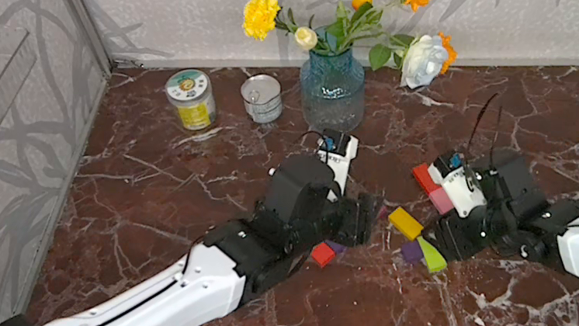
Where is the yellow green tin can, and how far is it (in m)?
(192, 92), 1.070 m
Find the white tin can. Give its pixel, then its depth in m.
(261, 92), 1.107 m
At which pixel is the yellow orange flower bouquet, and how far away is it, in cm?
(422, 59), 85.1 cm
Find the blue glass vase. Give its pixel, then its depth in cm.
(334, 85), 103.8 cm
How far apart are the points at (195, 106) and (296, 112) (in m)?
0.197
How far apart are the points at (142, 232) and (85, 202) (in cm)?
12.8
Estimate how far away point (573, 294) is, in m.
0.912
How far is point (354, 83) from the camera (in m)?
1.043
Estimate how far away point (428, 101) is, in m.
1.174
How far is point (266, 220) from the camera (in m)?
0.636
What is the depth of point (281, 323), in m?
0.882
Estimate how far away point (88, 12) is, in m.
1.137
